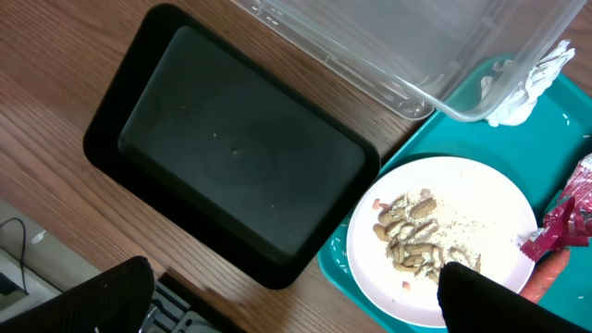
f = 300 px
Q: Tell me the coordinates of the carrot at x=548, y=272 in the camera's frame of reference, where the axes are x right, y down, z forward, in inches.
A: (10.0, 4.2, 11.8)
